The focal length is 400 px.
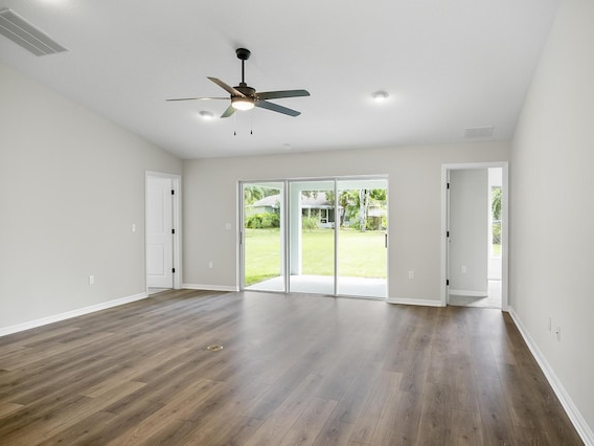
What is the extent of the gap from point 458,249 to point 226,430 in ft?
18.6

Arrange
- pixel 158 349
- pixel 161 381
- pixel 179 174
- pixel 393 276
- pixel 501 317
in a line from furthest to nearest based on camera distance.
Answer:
pixel 179 174, pixel 393 276, pixel 501 317, pixel 158 349, pixel 161 381

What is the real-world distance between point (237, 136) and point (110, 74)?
2.18 meters

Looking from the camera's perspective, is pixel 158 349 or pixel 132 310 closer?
pixel 158 349

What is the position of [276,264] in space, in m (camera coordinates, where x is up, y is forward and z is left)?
(-0.75, 7.27, 0.37)

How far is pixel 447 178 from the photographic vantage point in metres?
6.13

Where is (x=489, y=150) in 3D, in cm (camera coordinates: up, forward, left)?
(107, 588, -284)

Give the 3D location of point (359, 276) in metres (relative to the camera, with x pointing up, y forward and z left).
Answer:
(-0.93, 6.90, -1.08)

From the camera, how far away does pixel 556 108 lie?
124 inches

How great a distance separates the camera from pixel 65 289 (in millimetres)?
5305

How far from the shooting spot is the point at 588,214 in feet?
7.84

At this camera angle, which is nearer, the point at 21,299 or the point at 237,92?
the point at 237,92

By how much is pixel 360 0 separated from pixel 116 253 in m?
4.96

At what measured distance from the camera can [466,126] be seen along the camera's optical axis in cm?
539

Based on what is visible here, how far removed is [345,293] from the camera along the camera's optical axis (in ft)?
22.2

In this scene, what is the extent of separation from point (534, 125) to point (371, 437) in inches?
134

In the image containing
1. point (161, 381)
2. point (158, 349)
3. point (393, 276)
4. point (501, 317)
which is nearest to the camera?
point (161, 381)

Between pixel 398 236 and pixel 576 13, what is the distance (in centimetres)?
403

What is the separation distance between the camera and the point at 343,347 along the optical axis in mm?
4112

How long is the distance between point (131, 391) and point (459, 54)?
13.4 ft

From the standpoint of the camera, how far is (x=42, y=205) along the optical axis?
4.98 m

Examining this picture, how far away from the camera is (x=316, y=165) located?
6.86 metres
